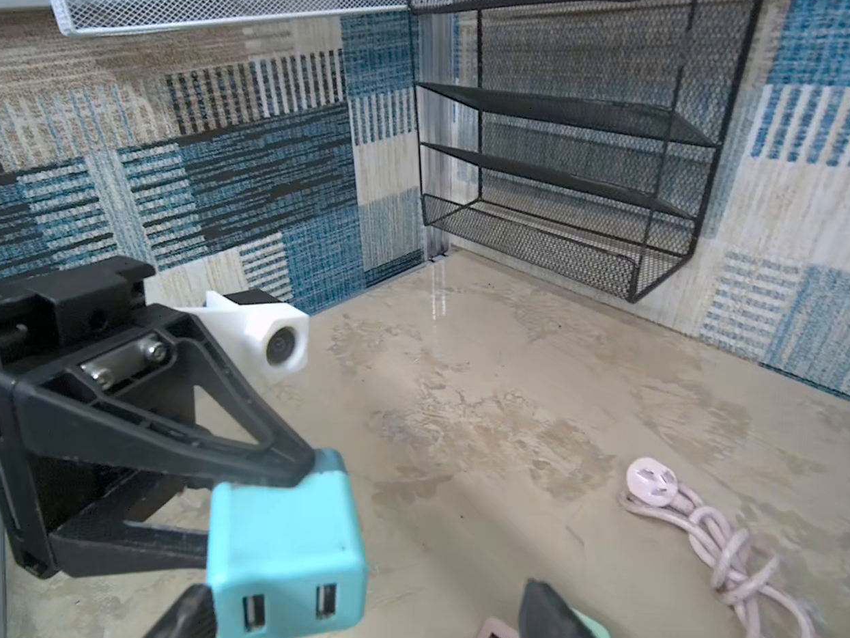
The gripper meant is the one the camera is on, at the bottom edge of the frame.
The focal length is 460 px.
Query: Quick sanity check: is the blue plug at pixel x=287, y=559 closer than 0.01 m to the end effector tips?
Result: No
